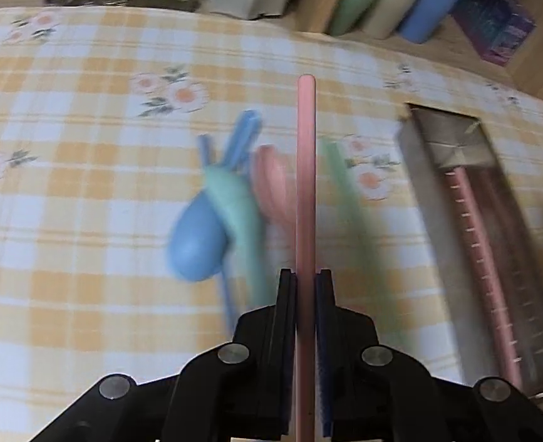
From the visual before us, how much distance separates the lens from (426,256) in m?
0.295

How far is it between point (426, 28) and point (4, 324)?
0.615 meters

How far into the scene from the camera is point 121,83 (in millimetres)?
303

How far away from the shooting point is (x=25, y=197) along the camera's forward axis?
0.763 ft

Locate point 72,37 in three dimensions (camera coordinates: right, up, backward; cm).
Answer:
(-20.4, 17.6, -31.7)

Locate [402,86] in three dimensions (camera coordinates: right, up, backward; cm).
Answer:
(15.0, 15.3, -40.6)

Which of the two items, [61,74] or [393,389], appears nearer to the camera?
[393,389]

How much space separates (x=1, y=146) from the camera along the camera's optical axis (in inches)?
9.61

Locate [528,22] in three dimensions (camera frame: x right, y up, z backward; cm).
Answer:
(44.1, 33.3, -49.1)

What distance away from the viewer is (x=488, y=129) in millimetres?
418

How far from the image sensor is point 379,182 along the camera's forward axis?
321 millimetres

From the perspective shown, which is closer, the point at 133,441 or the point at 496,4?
the point at 133,441

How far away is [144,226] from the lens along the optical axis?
0.249 metres

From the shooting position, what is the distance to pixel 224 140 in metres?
0.301

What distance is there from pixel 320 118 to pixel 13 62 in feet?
0.999

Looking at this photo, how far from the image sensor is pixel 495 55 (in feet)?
1.837

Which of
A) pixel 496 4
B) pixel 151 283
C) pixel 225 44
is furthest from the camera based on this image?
pixel 496 4

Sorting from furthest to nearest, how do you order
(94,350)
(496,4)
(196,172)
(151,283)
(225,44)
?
(496,4)
(225,44)
(196,172)
(151,283)
(94,350)

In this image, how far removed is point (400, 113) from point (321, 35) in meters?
0.137

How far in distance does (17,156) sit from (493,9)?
2.374 ft

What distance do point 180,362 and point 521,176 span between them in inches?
16.28

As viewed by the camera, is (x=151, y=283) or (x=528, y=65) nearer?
(x=151, y=283)

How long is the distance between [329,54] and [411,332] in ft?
0.984
